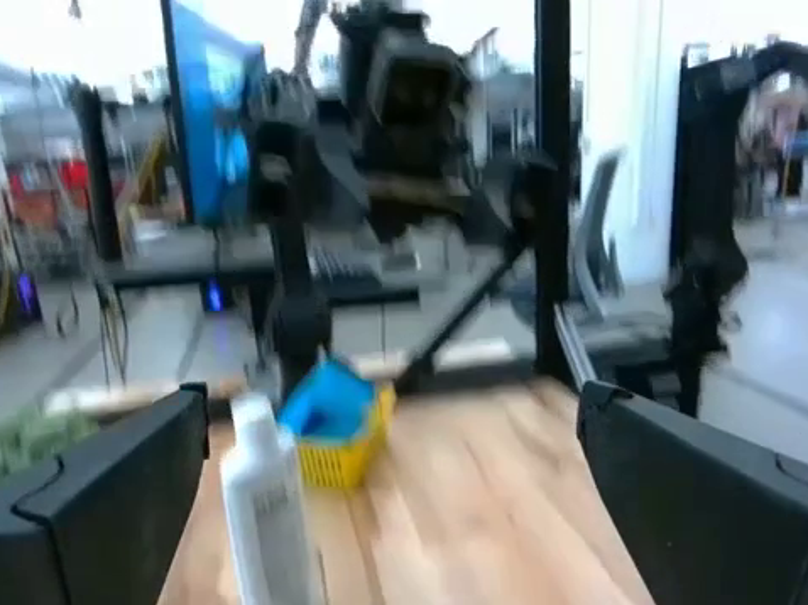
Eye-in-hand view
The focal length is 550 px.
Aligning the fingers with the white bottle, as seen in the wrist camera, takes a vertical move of 16 centimeters down.
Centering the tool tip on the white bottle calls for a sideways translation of 7 centimeters left.
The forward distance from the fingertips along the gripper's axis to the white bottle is 20 centimeters.
